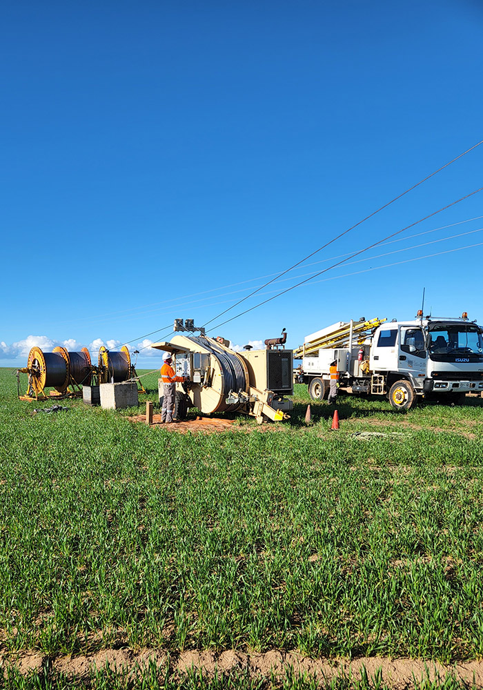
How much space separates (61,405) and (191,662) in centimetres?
1760

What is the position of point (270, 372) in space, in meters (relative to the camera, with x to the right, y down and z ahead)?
(0.87, 0.83, 13.10)

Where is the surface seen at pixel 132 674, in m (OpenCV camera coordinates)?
(-0.77, 2.32, 3.04)

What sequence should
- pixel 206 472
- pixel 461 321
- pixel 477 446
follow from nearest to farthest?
pixel 206 472, pixel 477 446, pixel 461 321

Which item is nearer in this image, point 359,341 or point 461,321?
point 461,321

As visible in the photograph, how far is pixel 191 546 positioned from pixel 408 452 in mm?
5731

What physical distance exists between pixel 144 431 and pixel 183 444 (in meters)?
2.18

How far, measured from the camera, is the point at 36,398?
71.0 feet

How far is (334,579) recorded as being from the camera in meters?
4.02

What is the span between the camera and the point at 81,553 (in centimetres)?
461

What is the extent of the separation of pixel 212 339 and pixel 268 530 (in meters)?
10.1

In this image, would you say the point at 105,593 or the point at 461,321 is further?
the point at 461,321

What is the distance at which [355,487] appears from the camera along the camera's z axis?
6.59m

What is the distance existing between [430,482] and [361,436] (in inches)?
152

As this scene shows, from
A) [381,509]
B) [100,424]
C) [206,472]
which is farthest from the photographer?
[100,424]

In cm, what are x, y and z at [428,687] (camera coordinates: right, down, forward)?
(123, 225, 283)

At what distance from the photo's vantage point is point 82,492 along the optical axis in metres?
6.53

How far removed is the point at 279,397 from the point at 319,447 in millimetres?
3816

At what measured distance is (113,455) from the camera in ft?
29.2

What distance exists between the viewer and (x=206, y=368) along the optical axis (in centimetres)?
1353

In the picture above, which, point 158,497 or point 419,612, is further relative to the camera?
point 158,497

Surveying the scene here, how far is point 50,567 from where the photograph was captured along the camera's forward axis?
4.27 metres

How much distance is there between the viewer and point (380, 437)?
1071cm
